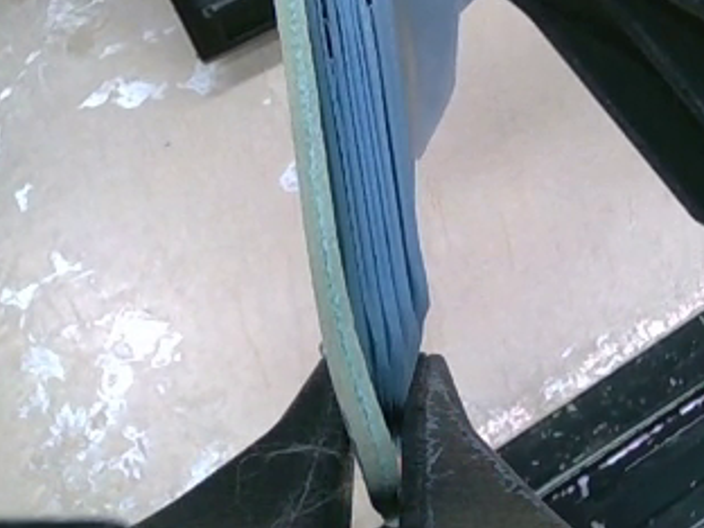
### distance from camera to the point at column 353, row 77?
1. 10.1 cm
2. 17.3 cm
1

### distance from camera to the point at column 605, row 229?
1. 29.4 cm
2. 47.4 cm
2

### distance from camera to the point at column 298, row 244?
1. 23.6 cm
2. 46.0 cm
2

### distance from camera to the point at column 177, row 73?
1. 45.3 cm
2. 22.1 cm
1

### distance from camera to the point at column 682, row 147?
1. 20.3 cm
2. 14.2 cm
2

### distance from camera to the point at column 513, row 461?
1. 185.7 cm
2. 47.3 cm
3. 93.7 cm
2

